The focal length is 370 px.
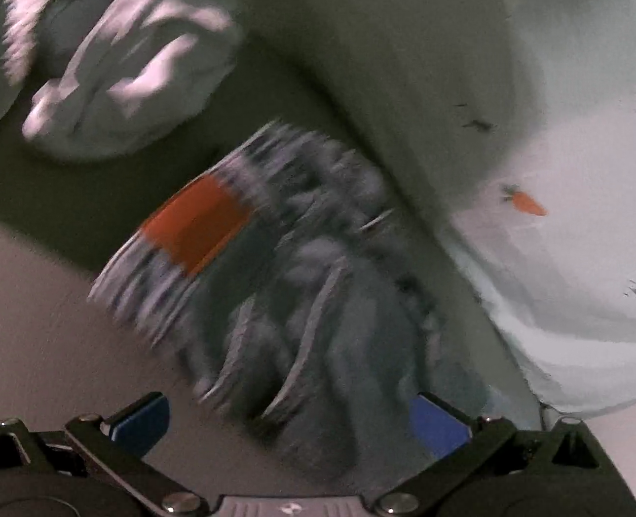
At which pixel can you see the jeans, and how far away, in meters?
(291,270), 0.228 meters

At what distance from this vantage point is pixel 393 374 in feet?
0.891

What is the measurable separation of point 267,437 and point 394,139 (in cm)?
39.0

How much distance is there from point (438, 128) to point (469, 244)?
0.183m

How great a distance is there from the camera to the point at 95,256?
16.9 cm

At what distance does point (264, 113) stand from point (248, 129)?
0.044 m

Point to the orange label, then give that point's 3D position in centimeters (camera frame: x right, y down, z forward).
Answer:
(197, 221), at (-6.4, -2.1, 18.7)

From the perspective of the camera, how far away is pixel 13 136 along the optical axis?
15.1cm

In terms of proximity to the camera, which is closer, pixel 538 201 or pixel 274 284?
pixel 274 284

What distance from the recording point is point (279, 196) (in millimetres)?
233

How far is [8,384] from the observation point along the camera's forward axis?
0.359ft

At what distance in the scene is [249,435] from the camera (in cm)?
19.0

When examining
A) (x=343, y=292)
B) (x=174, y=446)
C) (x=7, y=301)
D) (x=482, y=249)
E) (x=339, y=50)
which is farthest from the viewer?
(x=482, y=249)

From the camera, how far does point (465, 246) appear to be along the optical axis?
52.4 cm

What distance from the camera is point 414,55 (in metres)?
0.378

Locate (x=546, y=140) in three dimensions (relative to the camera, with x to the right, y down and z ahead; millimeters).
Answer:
(297, -161, 390)

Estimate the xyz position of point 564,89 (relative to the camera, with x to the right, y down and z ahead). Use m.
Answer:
(0.311, -0.223, 0.347)

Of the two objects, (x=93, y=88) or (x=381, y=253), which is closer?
(x=93, y=88)

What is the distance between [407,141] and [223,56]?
0.280 metres
